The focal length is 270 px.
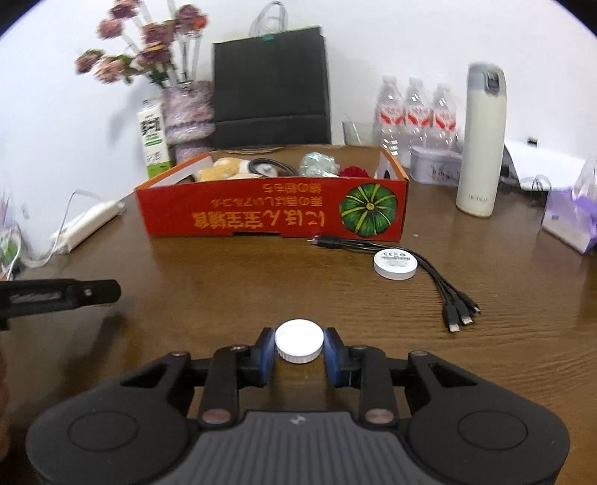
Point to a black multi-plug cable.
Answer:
(443, 294)

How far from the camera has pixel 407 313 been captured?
19.3cm

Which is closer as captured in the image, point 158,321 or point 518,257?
point 158,321

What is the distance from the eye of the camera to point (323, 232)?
0.29 metres

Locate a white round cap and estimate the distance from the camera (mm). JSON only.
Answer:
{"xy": [299, 340], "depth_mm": 132}

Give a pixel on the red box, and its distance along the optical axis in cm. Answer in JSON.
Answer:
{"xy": [272, 216], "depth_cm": 28.9}

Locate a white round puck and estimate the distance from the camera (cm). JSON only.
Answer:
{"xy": [395, 263], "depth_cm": 23.5}

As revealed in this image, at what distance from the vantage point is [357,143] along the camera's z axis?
550 millimetres

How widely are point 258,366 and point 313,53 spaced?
0.57 meters

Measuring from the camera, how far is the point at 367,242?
0.27 metres

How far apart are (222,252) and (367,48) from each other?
0.57 meters

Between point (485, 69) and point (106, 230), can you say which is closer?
point (485, 69)

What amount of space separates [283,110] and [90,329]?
20.17 inches

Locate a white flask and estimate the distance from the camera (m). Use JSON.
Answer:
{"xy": [481, 149], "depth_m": 0.295}

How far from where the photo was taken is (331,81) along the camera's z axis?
0.54 m

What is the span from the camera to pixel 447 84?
0.47 metres

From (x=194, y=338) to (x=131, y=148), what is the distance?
31.99 inches

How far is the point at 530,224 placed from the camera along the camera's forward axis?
32.4cm

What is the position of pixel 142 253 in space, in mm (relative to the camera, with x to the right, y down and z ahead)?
(-189, -19, 298)

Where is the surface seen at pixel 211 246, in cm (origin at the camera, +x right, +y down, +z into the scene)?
(-9.7, -2.6, 29.9)

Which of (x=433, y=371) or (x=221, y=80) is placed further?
(x=221, y=80)

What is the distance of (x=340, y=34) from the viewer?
0.46 meters
